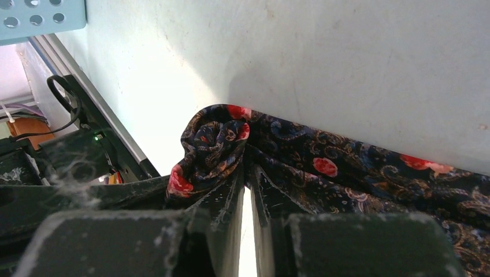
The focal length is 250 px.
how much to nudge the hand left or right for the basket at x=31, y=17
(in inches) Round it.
7 to the left
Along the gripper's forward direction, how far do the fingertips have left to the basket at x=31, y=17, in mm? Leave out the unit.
112
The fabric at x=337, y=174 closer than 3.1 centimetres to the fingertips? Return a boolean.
false
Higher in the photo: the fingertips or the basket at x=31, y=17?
the basket at x=31, y=17
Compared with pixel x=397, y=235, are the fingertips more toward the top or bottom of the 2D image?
top
